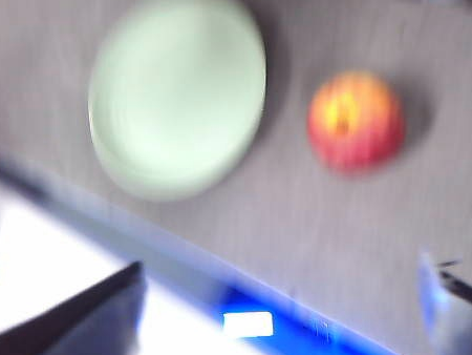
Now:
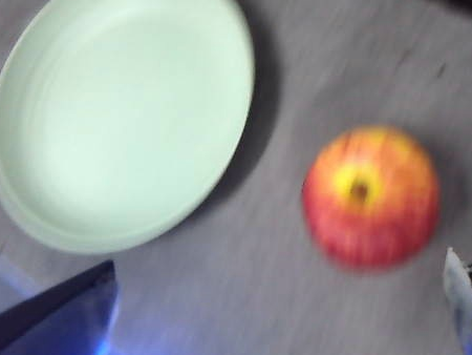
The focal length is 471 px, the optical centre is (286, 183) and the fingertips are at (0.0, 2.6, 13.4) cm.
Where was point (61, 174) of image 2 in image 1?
[143, 141]
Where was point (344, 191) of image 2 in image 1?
[333, 120]
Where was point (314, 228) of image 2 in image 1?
[316, 147]
